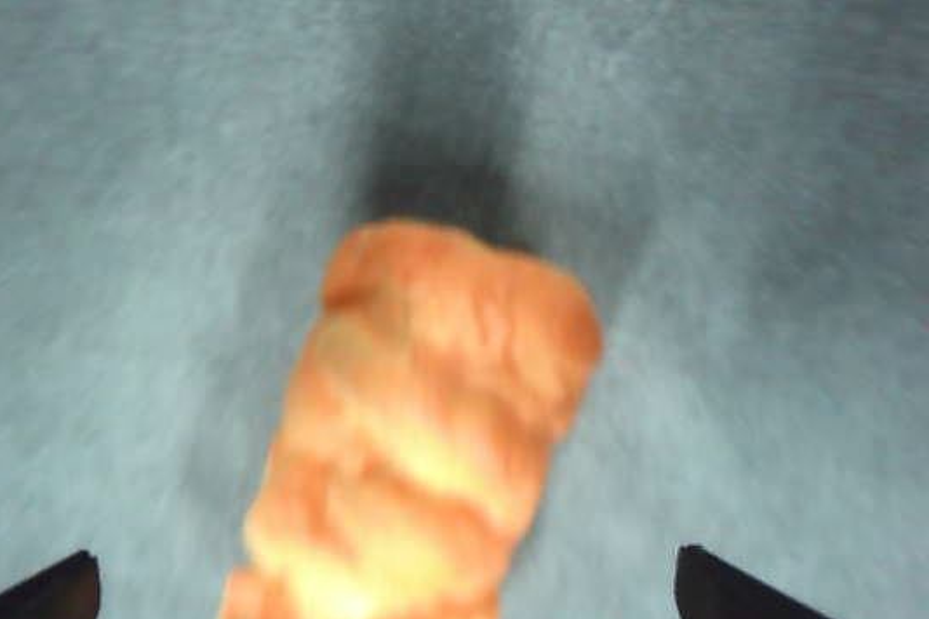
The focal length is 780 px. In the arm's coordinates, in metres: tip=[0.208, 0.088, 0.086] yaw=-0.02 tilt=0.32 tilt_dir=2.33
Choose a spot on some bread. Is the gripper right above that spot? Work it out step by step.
Bread: pixel (407, 545)
Spot straight below the gripper: (416, 532)
Offset right in the image ~ -0.001 m
Offset up in the image ~ -0.003 m
Image right, in the arm's axes = (cos(yaw), sin(yaw)) = (cos(-0.02), sin(-0.02)) = (1.000, -0.020)
Image up, in the arm's axes = (-sin(yaw), cos(yaw)) = (0.020, 1.000)
Move = offset right * image right + offset up * image up = -0.001 * (1.000, -0.020) + (-0.003) * (0.020, 1.000) = (-0.001, -0.003) m
Target = tip + move = (0.208, 0.088) + (-0.001, -0.003) = (0.207, 0.085) m
Distance to move = sqrt((-0.001)**2 + (-0.003)**2) = 0.003 m
Lined up (within 0.02 m)? 0.003 < 0.02, so yes
